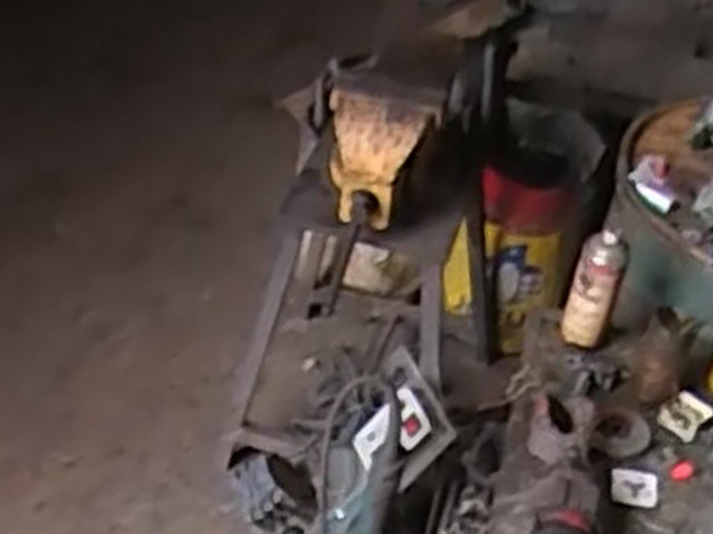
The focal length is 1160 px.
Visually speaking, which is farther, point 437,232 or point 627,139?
point 627,139

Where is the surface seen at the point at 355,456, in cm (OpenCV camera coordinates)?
(-0.1, 27.2, 166.6)

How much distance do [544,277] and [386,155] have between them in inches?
23.57

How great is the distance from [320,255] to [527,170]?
0.428 metres

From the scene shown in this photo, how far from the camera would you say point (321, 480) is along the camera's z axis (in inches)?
64.21

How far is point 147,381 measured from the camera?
191.9 cm

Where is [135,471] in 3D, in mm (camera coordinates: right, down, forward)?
(-338, 313, 1755)

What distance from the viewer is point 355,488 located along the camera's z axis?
63.55 inches

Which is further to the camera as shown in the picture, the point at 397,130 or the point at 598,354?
the point at 598,354

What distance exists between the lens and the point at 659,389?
61.56 inches

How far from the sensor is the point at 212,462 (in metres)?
1.742

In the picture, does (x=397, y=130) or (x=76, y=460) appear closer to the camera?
(x=397, y=130)

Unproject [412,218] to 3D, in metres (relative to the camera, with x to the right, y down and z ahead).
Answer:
(0.074, -0.064, 1.523)

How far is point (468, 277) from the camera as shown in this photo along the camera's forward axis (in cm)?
193.3

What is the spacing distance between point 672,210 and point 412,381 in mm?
465

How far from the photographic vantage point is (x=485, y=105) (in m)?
2.100

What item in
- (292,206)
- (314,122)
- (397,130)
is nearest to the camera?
(397,130)

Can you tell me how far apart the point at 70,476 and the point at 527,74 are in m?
1.074

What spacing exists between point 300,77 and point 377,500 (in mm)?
1325

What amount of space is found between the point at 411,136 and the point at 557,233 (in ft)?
1.842

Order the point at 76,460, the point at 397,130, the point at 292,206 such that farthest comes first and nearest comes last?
the point at 76,460, the point at 292,206, the point at 397,130

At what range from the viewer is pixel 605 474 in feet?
4.812

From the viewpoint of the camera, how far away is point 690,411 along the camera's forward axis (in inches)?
61.73
